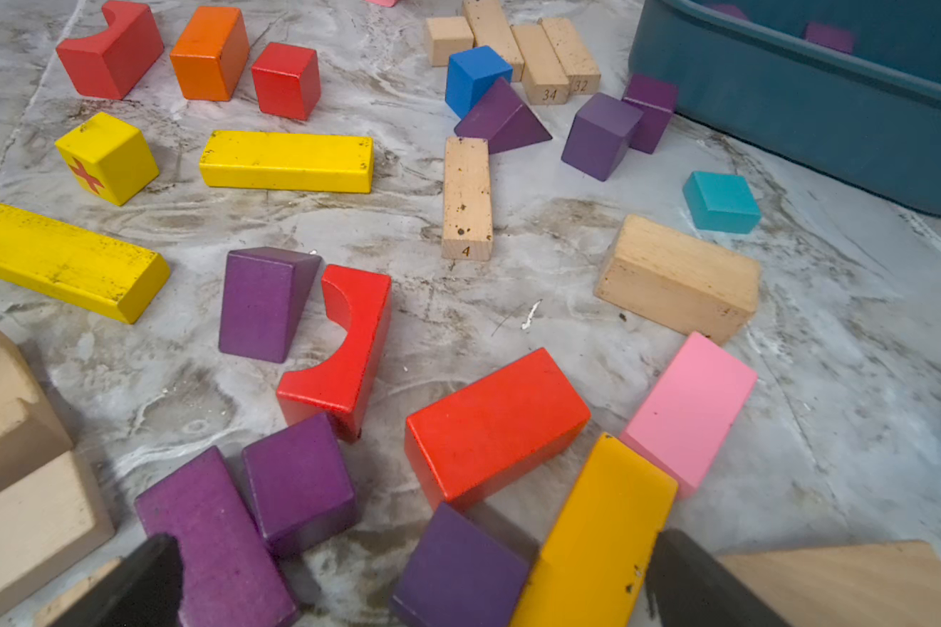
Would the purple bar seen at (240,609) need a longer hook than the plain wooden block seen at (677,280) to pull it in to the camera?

No

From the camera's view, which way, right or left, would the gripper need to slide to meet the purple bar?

Left

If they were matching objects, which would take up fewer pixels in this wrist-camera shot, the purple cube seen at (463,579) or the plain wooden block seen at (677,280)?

The plain wooden block

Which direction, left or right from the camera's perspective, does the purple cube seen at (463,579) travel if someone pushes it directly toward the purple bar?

Left

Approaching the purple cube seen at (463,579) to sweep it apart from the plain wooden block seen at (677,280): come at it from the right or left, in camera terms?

Right

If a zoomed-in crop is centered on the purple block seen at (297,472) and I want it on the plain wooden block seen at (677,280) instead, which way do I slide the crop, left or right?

Right

